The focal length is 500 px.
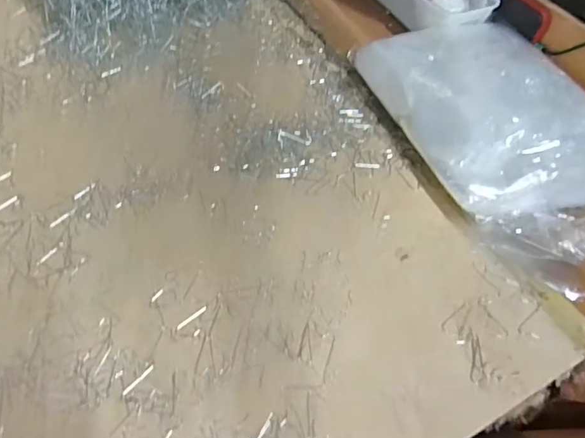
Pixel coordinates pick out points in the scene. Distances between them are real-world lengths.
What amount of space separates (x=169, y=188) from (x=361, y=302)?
0.689ft

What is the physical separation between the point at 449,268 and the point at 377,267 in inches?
2.57

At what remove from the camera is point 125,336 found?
40.0 cm

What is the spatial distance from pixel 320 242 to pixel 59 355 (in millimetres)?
234

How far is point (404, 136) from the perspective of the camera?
0.541 meters

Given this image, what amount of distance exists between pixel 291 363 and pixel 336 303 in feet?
0.213

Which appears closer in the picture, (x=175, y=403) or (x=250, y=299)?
(x=175, y=403)

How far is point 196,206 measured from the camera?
1.559ft

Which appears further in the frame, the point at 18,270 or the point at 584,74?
the point at 584,74

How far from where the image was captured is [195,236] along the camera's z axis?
0.458 meters

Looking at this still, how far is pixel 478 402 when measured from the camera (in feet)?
1.321

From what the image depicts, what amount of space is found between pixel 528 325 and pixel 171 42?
1.617ft

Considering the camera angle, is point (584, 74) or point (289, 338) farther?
point (584, 74)

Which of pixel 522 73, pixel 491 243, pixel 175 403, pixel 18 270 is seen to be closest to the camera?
pixel 175 403

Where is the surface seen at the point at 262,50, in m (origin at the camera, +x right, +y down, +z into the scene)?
(-0.038, -0.212, 0.607)

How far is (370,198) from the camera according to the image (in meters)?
0.498

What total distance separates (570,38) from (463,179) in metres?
0.240

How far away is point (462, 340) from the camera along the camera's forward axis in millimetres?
428

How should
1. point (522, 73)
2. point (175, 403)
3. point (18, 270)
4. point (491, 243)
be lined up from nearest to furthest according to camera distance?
1. point (175, 403)
2. point (18, 270)
3. point (491, 243)
4. point (522, 73)

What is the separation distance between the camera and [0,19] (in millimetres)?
602

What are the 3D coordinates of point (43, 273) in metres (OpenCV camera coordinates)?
(-0.212, 0.046, 0.421)

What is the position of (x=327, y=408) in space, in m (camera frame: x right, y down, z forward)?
(0.025, 0.139, 0.389)

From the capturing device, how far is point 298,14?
2.138 ft
